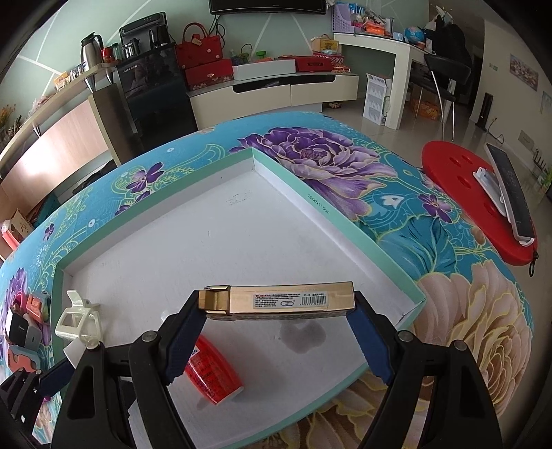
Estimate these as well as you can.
What's the minimum gripper opening that fits around the gold bar-shaped box @ (307, 299)? Reply in plain English.

The gold bar-shaped box @ (307, 299): about 1.7 centimeters.

How far away does the gold bar-shaped box @ (307, 299) sit from the point where this was shot? Reply in plain English.

10.0 centimeters from the camera.

What distance is the red bottle @ (207, 370) from the camera at? Reply in plain English.

Its depth is about 10.3 centimeters.

